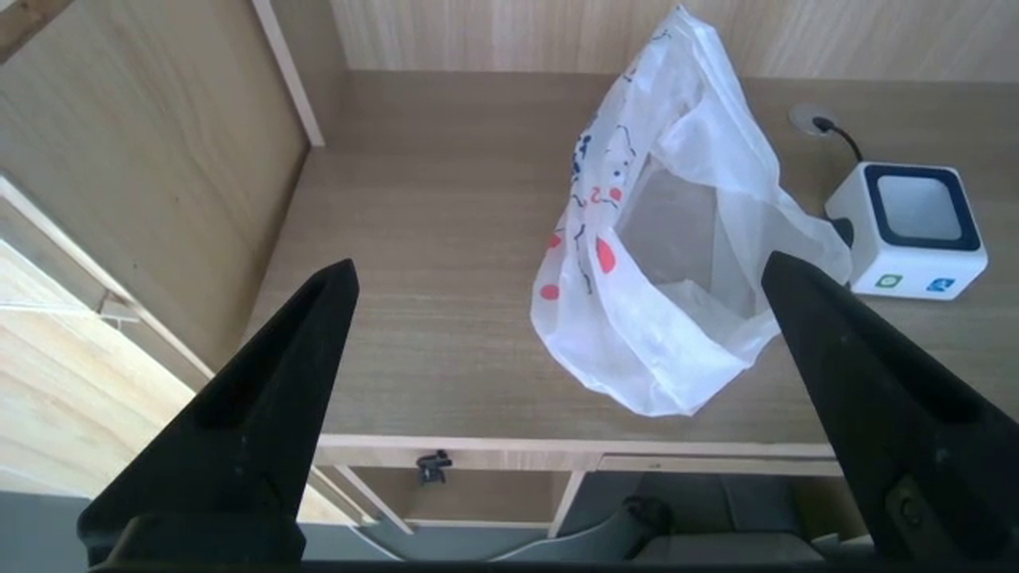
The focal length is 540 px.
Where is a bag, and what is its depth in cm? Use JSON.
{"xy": [653, 317], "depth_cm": 36.6}
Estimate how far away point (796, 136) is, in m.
0.606
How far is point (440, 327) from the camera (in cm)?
46.3
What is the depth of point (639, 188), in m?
0.544
